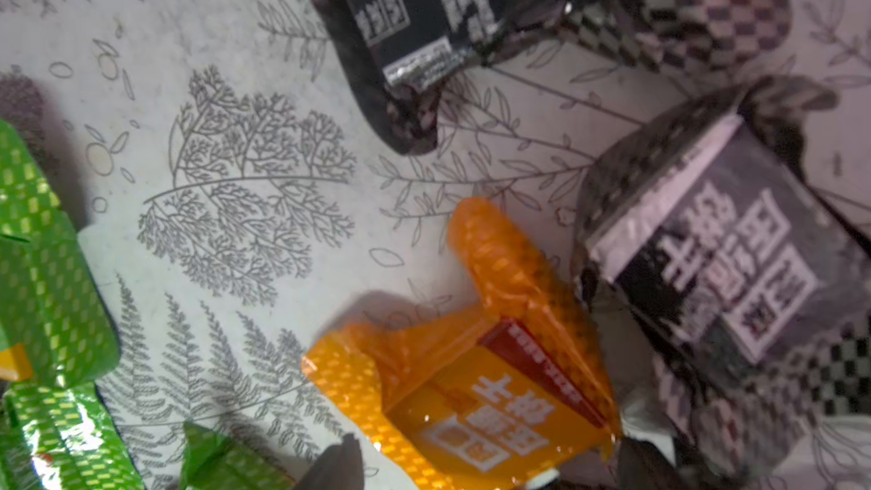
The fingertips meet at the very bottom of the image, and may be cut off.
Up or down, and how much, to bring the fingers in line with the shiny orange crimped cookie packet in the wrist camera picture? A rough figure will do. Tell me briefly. About 13 mm up.
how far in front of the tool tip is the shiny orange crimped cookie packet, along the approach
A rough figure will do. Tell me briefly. It's 8 mm.
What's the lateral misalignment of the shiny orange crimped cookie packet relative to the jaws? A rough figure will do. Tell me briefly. Estimate: 2 mm left.
